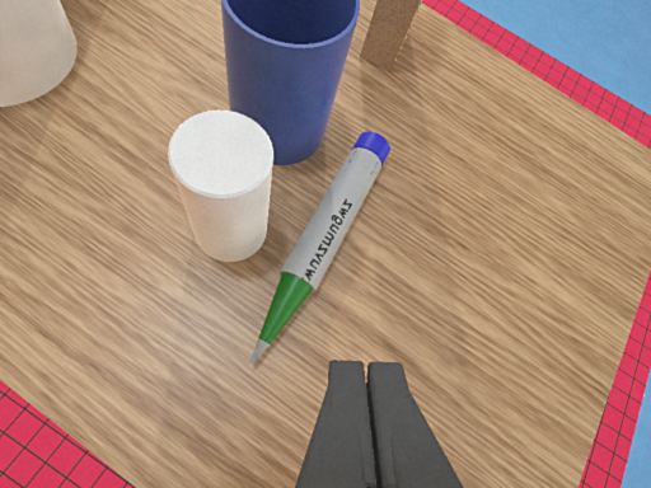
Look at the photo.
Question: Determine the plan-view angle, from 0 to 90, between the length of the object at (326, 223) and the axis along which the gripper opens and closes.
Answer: 65 deg

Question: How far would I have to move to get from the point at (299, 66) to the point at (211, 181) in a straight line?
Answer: 52 mm

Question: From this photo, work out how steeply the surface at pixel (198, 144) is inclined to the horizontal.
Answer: 0 deg

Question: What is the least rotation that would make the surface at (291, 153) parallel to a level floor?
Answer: 89 deg

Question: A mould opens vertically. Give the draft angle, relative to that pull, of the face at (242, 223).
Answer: 0 deg

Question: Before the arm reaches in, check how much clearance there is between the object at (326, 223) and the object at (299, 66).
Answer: 15 mm

